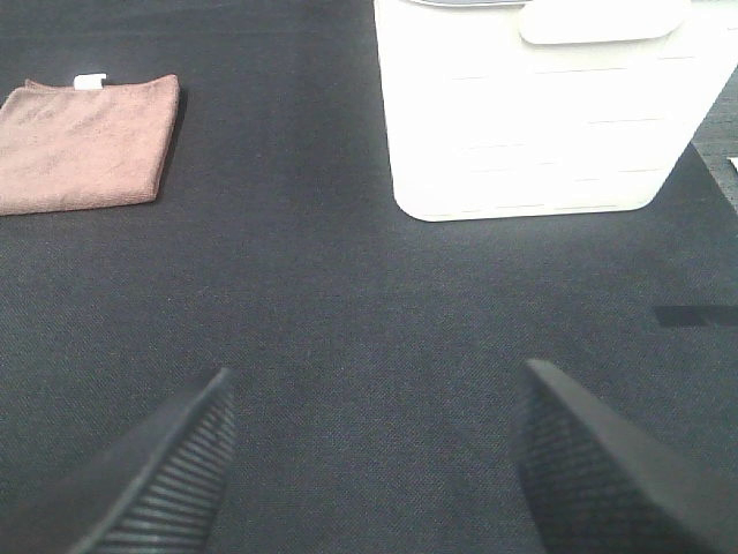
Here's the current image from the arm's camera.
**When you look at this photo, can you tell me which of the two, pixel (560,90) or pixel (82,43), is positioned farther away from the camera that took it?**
pixel (82,43)

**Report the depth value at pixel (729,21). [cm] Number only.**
31.9

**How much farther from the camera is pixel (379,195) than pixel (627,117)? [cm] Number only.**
12.0

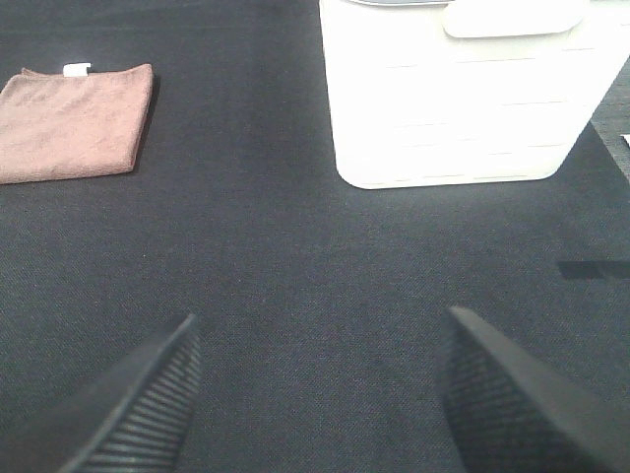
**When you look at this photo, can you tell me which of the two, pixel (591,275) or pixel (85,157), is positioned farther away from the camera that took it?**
pixel (85,157)

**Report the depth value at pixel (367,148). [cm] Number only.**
41.8

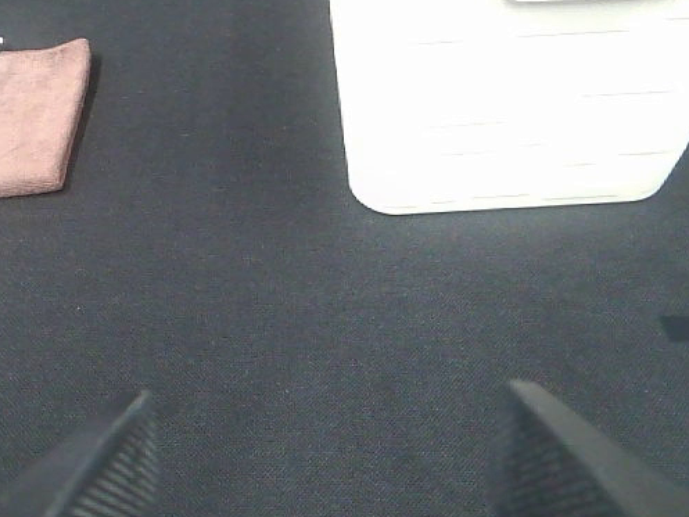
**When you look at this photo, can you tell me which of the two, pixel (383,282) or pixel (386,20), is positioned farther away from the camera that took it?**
pixel (383,282)

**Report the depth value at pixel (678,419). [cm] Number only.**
38.2

